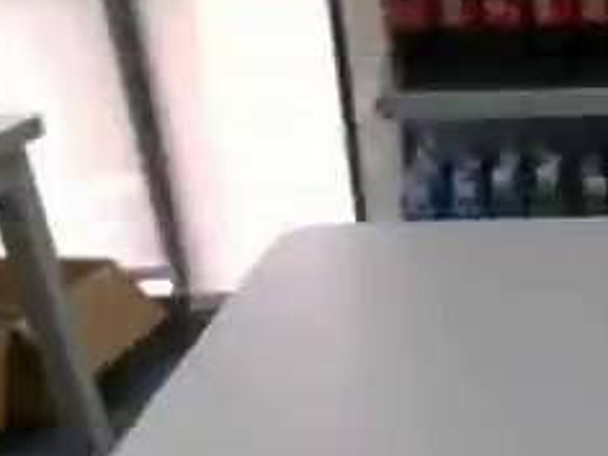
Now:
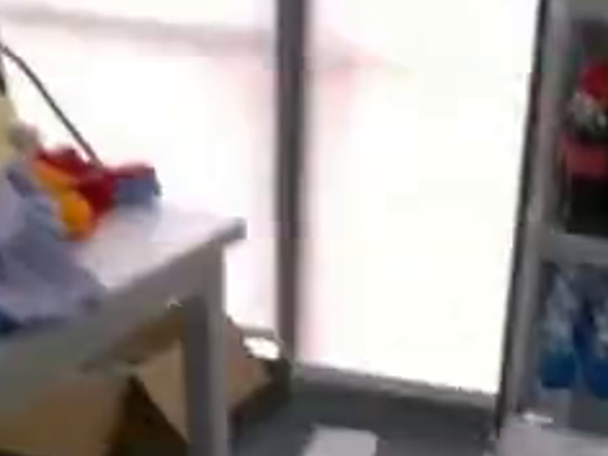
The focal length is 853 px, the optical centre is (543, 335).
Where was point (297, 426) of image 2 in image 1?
hidden
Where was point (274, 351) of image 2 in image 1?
[169, 288]
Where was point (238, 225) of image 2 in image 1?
[35, 119]
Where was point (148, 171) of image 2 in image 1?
out of view
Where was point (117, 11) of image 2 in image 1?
out of view
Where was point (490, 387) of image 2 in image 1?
hidden
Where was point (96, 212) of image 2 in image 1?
out of view
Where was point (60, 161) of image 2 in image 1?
out of view
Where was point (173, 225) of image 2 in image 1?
out of view
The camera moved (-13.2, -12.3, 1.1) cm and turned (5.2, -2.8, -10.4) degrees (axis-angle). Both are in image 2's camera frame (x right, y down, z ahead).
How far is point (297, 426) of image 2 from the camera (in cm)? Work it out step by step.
Same point in image 1: hidden, so can't triangulate
Depth ≈ 202.1 cm
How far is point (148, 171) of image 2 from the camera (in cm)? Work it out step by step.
Same point in image 1: out of view, so can't triangulate
Depth ≈ 104.4 cm
